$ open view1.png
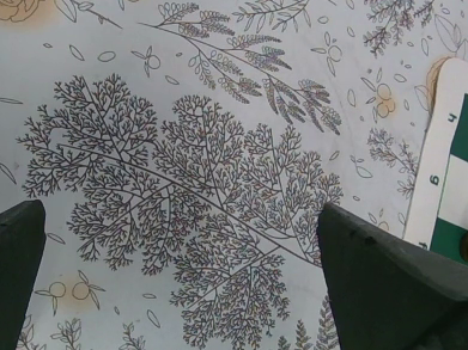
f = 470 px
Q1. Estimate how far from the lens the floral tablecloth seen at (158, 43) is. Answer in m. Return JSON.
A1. {"result_m": 0.192}

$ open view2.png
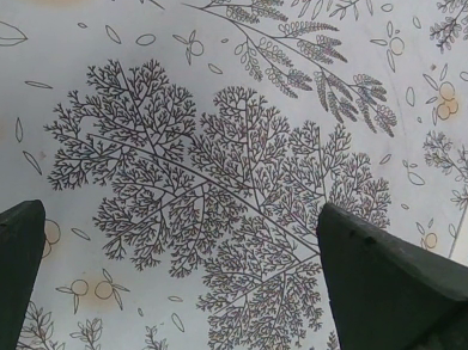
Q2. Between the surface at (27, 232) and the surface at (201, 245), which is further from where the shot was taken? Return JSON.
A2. {"result": "surface at (201, 245)"}

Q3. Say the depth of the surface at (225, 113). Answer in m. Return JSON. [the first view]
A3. {"result_m": 0.208}

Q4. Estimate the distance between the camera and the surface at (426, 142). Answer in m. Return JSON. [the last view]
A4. {"result_m": 0.230}

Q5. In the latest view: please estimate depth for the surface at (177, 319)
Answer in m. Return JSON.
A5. {"result_m": 0.183}

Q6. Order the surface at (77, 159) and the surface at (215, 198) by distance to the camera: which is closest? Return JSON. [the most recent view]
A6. {"result": "surface at (77, 159)"}

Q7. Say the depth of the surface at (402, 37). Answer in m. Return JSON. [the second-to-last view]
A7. {"result_m": 0.261}

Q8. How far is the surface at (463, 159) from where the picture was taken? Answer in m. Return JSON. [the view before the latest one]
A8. {"result_m": 0.282}

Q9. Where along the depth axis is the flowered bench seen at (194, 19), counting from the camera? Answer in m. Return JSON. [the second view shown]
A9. {"result_m": 0.174}

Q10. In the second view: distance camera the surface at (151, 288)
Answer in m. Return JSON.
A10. {"result_m": 0.177}

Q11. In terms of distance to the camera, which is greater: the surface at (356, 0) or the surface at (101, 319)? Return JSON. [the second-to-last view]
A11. {"result": "surface at (356, 0)"}

